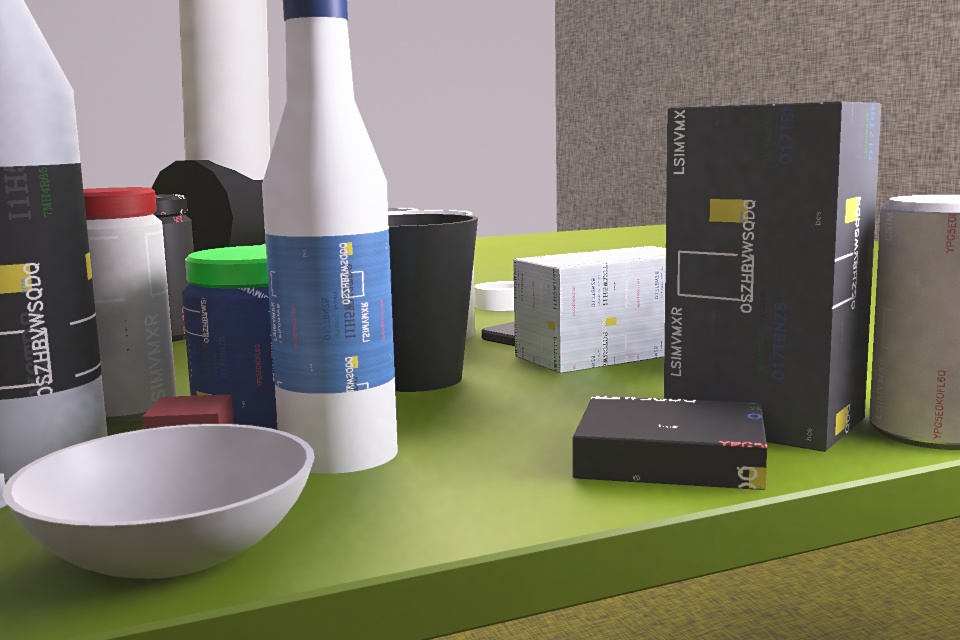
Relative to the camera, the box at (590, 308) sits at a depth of sixty-six centimetres.
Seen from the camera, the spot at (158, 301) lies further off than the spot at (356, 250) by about eleven centimetres.
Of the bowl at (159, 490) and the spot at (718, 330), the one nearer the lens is the bowl at (159, 490).
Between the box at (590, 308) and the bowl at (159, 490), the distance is thirty-three centimetres.
